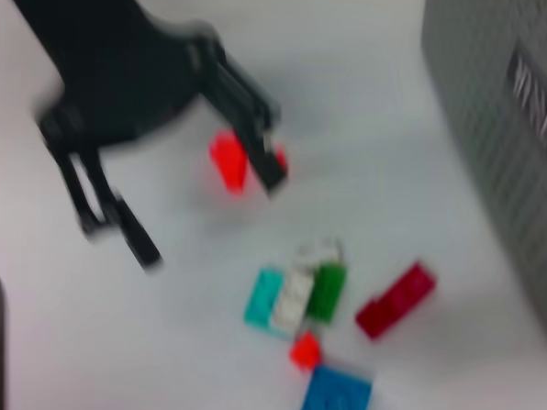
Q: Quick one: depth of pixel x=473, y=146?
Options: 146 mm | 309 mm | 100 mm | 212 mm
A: 309 mm
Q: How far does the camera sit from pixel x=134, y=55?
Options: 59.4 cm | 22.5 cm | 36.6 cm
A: 22.5 cm
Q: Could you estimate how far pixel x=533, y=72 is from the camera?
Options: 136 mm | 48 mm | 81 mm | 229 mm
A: 229 mm
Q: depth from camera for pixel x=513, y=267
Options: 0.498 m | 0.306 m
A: 0.306 m
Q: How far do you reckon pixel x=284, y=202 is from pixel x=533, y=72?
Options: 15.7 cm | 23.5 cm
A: 15.7 cm
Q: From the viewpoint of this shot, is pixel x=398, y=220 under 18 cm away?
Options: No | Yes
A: No
